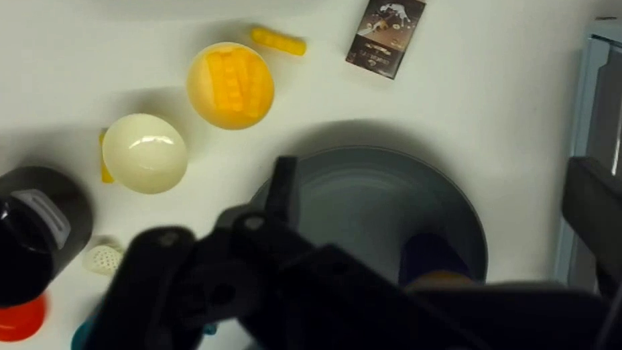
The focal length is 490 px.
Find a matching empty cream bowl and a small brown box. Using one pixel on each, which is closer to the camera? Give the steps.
Matching empty cream bowl: pixel (145, 163), depth ≈ 49.0 cm
Small brown box: pixel (387, 31), depth ≈ 43.8 cm
Compare the depths: 43.8 < 49.0
Answer: small brown box
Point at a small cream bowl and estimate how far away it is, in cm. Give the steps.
Position in the image: (199, 92)
Edges: (186, 86), (273, 86)
Size in pixels = 273 − 186 = 87 px
Real size ≈ 7.8 cm
Distance = focal length × real size / size in pixels = 490 × 7.8 / 87 = 43.9 cm
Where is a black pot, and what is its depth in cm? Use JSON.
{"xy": [41, 202], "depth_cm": 43.6}
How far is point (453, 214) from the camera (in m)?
0.487
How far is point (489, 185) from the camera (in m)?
0.496
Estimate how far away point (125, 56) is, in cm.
47.6
